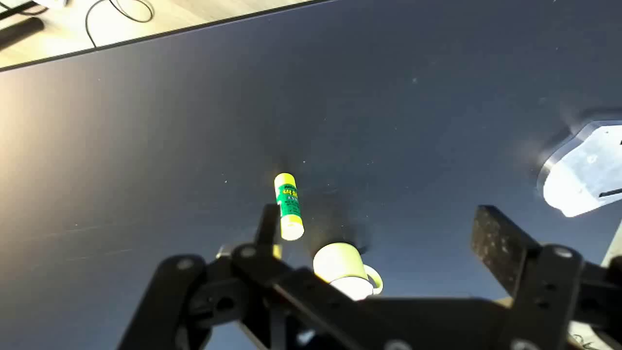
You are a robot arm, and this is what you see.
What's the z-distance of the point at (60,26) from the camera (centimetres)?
Somewhere near 117 cm.
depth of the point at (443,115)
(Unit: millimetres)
The depth is 524 mm.
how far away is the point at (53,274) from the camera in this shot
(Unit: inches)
It's 23 in away.
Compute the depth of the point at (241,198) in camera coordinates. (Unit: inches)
It's about 22 in away.
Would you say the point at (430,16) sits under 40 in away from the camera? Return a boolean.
True
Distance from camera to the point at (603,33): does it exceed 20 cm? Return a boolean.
True
